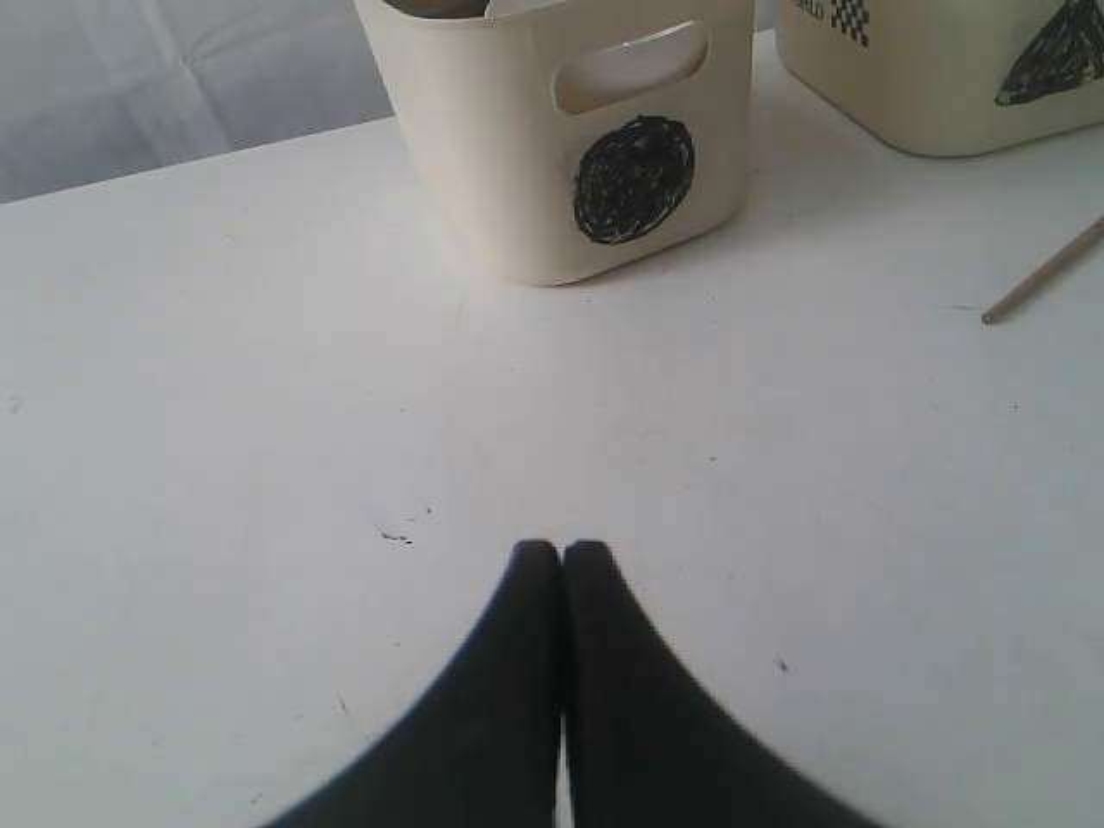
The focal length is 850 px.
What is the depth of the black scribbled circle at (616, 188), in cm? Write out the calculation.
True span ≈ 6.9 cm
Endpoints: (574, 211), (693, 148)
Span in pixels = sqrt((693 - 574)^2 + (211 - 148)^2) = 135 px
Depth = focal length * true span / span in pixels = 850 * 6.9 / 135 = 43.4 cm
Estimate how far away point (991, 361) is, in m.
0.367
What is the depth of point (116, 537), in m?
0.372
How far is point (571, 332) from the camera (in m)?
0.436
